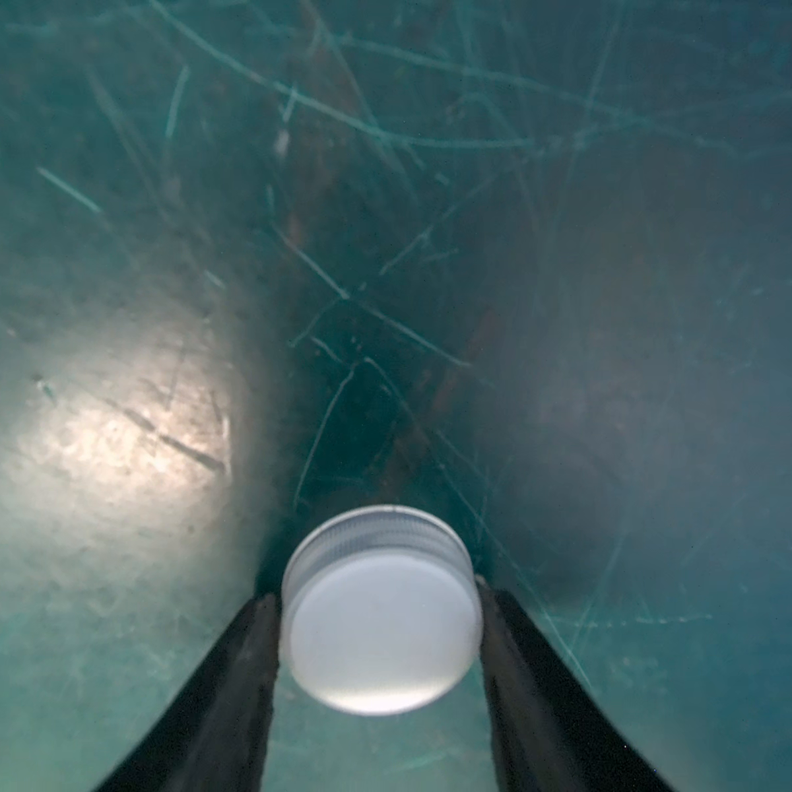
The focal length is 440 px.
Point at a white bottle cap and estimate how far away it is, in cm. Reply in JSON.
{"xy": [379, 595], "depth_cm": 8.1}
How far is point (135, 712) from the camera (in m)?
0.101
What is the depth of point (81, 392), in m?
0.077
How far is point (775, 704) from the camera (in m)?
0.121
